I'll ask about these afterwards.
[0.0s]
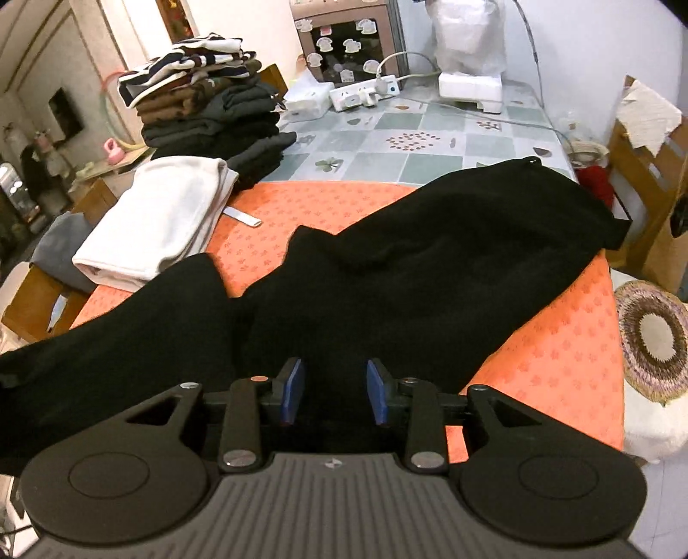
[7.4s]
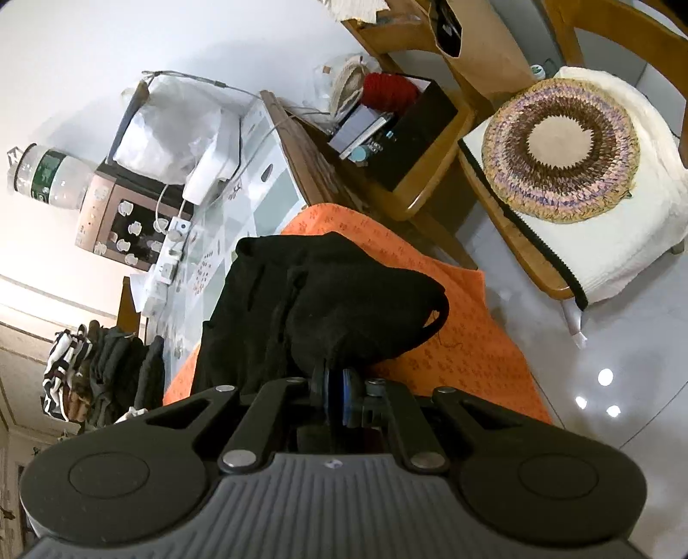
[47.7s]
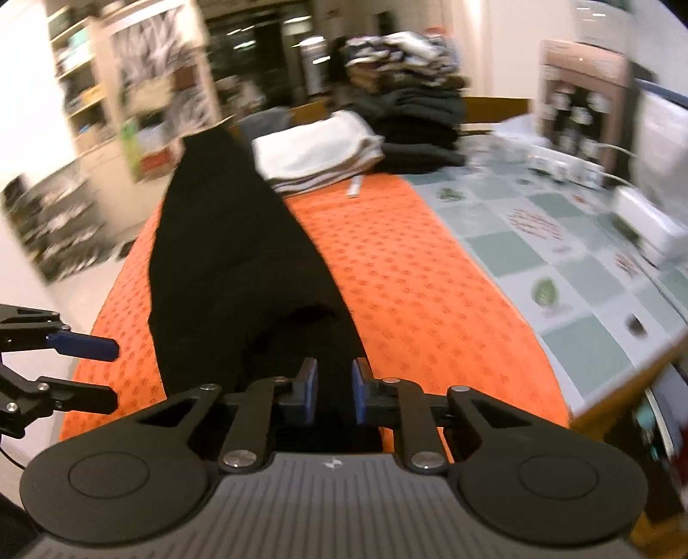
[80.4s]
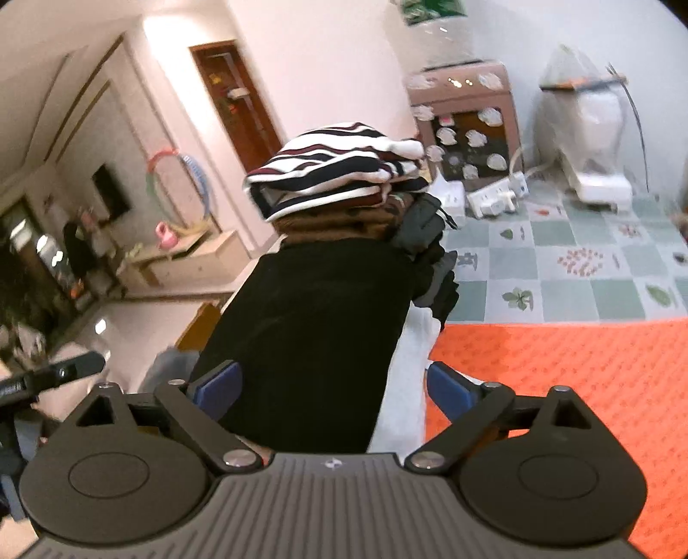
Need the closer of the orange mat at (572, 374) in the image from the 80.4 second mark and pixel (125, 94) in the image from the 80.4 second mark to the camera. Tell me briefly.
The orange mat at (572, 374) in the image from the 80.4 second mark.
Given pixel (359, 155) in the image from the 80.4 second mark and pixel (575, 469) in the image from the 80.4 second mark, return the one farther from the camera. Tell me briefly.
That would be pixel (359, 155) in the image from the 80.4 second mark.
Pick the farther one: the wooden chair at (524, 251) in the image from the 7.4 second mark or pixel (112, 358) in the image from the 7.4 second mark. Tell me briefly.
That's pixel (112, 358) in the image from the 7.4 second mark.
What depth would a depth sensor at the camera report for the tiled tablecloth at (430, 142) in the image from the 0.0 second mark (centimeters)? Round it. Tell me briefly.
I'd say 55 centimetres.
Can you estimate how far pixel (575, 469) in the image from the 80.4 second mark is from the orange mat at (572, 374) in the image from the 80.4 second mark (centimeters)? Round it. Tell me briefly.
Best guess: 40 centimetres.
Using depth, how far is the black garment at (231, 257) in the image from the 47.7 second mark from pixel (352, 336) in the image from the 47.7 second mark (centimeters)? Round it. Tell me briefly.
Roughly 24 centimetres in a straight line.
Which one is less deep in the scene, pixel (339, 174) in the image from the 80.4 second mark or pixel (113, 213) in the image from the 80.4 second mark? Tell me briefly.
Pixel (339, 174) in the image from the 80.4 second mark, it seems.
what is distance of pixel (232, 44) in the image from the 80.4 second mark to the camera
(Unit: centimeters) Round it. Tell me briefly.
About 238 centimetres from the camera.
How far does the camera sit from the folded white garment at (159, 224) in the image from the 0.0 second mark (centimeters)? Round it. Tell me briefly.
Estimated at 44 centimetres.
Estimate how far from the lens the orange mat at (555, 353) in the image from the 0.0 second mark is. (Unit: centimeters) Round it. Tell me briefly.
26 centimetres from the camera.
